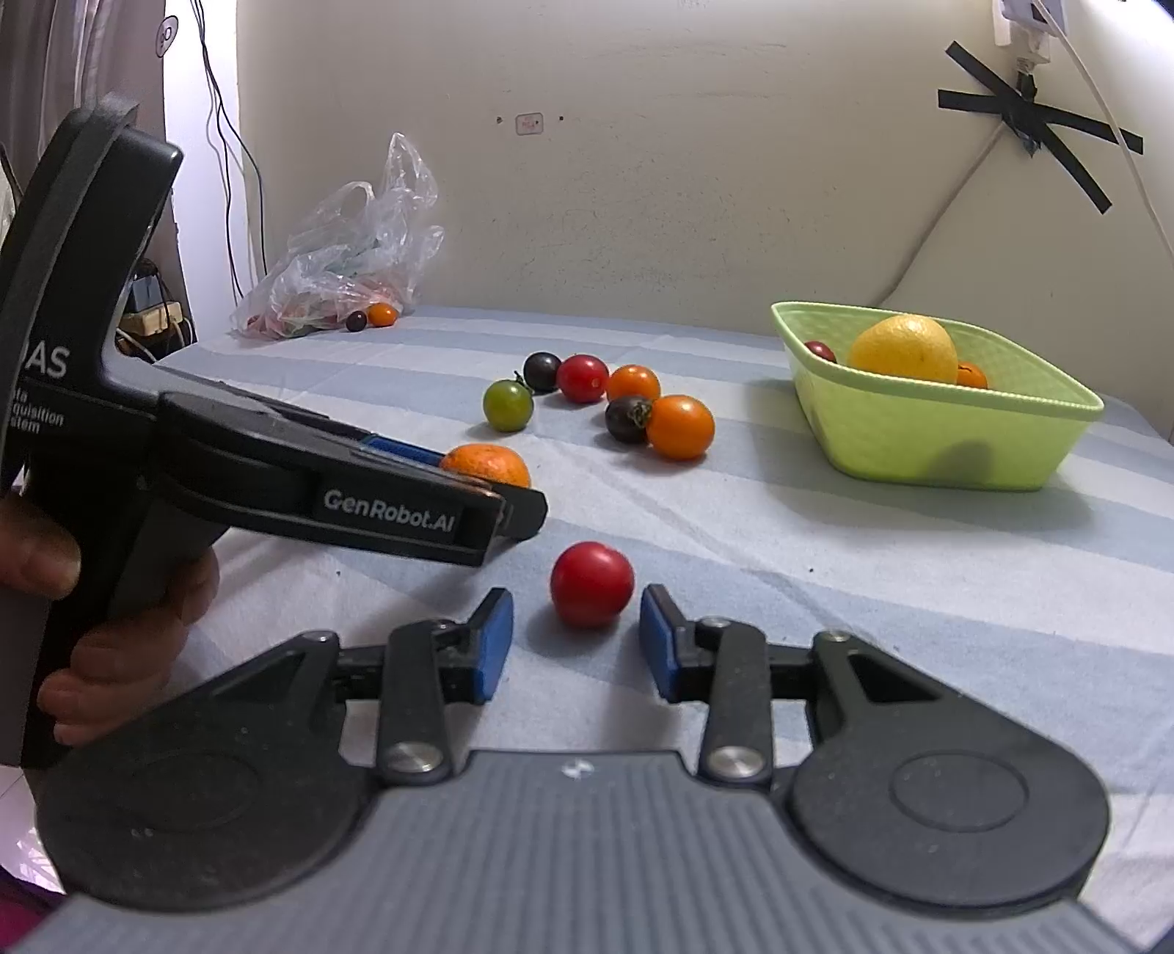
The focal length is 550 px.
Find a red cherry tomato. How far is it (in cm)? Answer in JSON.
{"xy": [591, 584], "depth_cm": 14.5}
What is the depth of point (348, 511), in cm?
10.6
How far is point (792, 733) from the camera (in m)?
0.121
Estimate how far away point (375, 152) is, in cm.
58.8
